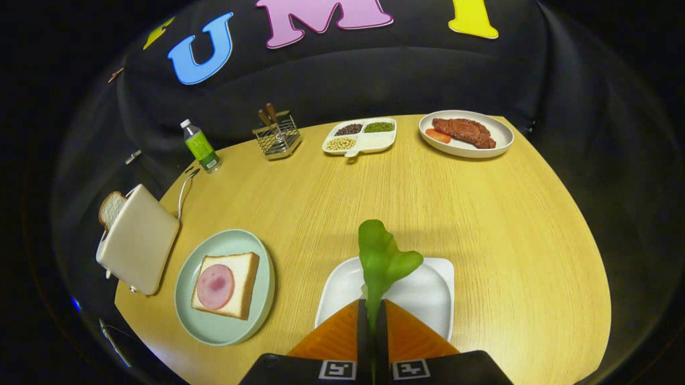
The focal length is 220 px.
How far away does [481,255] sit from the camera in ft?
0.672

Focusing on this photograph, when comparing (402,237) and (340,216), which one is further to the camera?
(340,216)

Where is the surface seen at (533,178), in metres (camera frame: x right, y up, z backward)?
(0.310, 0.039, -0.259)

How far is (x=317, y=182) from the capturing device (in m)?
0.397

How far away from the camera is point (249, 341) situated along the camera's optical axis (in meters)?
0.194

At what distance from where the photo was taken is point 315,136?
21.94 inches

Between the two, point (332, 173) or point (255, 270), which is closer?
point (255, 270)

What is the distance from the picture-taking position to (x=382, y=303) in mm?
126

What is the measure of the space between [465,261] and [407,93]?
1.787 feet

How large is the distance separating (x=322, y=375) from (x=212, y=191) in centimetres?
59.4

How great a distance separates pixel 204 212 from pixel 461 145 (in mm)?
589

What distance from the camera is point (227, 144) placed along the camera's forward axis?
78.7cm

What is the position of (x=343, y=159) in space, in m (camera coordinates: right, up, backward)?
(0.001, 0.076, -0.432)

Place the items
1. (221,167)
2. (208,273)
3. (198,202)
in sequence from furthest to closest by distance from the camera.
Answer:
(221,167) > (198,202) > (208,273)

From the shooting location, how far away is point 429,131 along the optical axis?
410 millimetres

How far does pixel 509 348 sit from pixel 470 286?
9.6 cm

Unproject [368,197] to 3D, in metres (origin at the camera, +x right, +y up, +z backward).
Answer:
(0.039, -0.008, -0.330)

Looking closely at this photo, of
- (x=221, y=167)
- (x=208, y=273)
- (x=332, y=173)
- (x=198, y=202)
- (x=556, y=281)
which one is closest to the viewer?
(x=556, y=281)

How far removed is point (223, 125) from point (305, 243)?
703 mm

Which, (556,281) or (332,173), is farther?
(332,173)

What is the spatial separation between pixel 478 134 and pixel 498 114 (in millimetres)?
345

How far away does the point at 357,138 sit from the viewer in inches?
17.85

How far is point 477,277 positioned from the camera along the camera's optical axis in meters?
0.186
